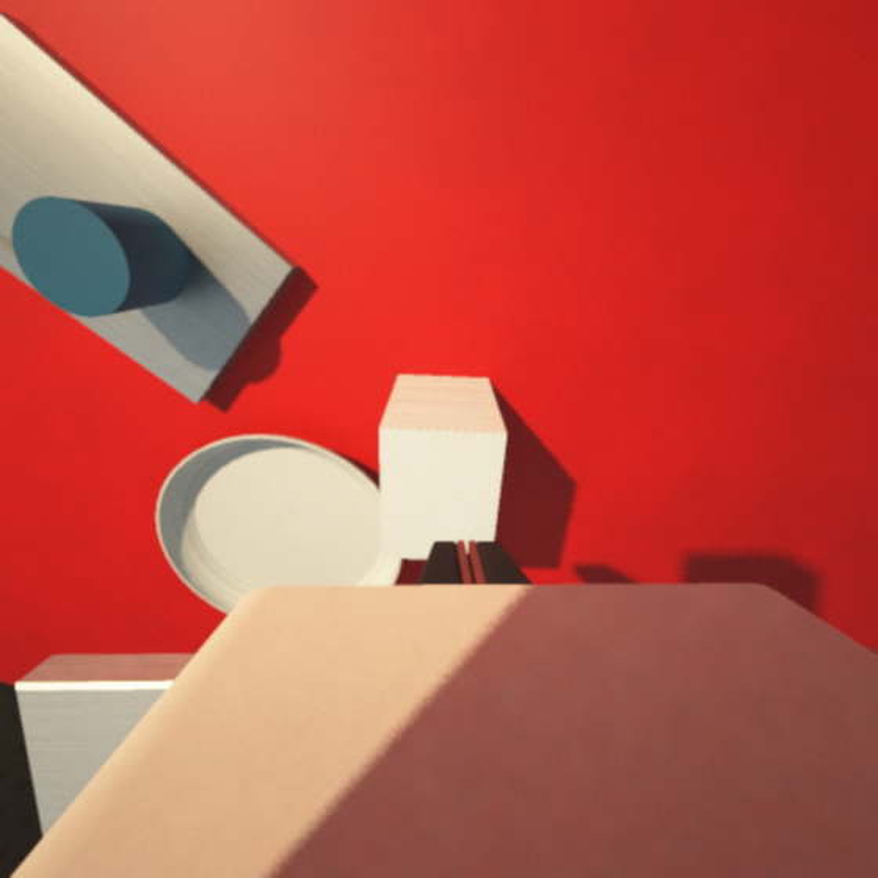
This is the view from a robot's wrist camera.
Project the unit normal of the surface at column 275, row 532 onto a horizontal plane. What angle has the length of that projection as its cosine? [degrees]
Approximately 90°.

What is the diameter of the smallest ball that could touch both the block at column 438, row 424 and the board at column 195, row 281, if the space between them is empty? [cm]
Approximately 6 centimetres.

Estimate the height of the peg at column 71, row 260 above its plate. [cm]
Approximately 4 centimetres.

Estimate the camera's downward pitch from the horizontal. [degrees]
Approximately 65°.

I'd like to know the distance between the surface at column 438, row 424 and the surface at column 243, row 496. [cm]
Approximately 14 centimetres.

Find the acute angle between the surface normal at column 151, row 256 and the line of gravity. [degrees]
Approximately 90°.

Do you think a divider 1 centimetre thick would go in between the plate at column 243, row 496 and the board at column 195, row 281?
Yes.

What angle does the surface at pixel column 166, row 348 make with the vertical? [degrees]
Approximately 90°.

